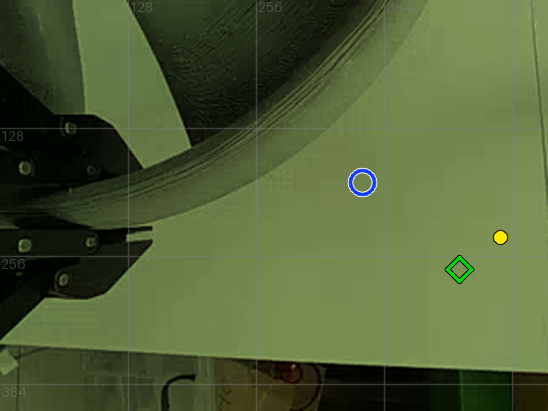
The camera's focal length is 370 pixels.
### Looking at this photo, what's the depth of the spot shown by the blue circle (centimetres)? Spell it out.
Thirty-eight centimetres.

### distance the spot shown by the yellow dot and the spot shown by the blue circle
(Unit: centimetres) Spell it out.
Fourteen centimetres.

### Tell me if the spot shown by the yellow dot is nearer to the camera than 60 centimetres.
Yep.

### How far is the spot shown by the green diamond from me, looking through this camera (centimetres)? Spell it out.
Thirty-four centimetres.

